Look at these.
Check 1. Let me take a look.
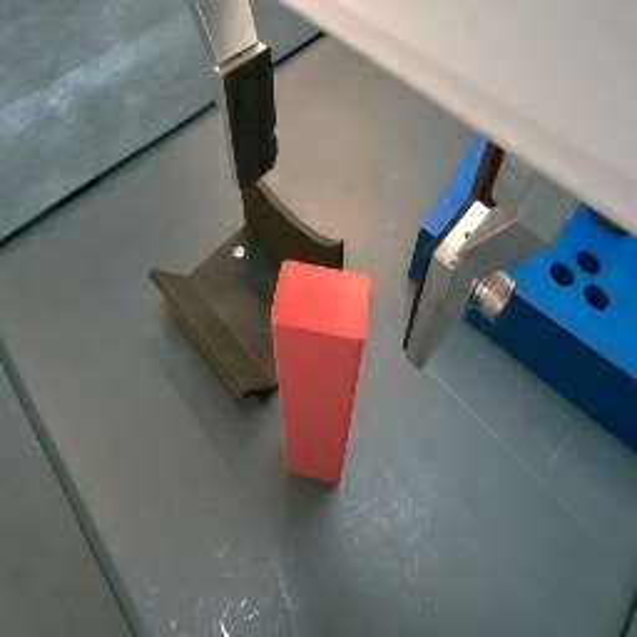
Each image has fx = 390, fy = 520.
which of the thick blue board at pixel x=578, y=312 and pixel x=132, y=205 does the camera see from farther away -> pixel x=132, y=205
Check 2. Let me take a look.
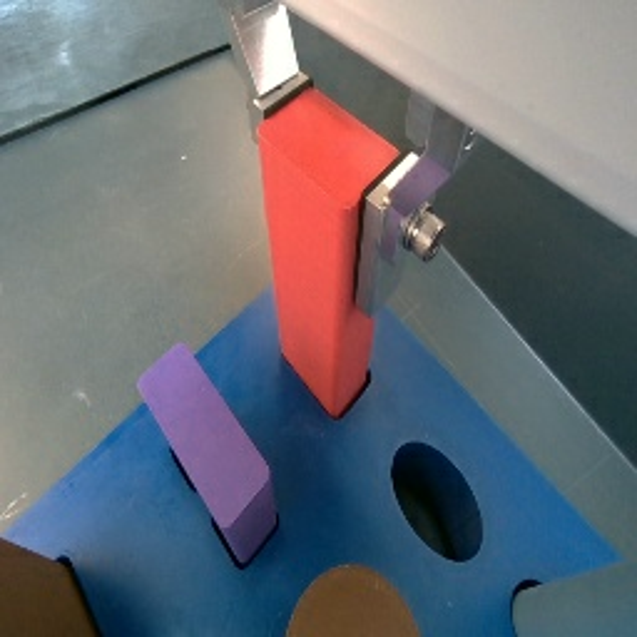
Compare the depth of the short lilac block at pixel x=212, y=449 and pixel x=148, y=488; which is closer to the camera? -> short lilac block at pixel x=212, y=449
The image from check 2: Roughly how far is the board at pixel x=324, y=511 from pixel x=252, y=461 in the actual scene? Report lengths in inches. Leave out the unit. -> 2.3
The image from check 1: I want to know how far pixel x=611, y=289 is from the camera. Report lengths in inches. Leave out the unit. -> 11.6
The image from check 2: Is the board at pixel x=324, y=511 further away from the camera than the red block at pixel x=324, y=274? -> yep
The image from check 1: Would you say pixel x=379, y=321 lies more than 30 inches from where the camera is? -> nope
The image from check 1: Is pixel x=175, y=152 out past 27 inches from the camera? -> nope
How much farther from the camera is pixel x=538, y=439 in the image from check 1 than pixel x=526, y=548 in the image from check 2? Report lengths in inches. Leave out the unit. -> 5.0
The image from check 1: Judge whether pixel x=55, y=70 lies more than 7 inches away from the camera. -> yep
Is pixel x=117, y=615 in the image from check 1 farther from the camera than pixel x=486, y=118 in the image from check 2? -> yep
